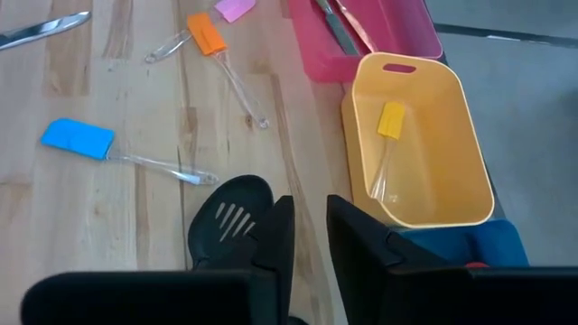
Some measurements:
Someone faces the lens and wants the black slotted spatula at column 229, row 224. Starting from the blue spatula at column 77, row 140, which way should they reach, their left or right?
Left
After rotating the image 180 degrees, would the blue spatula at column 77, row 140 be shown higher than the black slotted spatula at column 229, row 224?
No
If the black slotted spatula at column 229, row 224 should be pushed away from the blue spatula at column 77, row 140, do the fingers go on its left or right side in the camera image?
Left
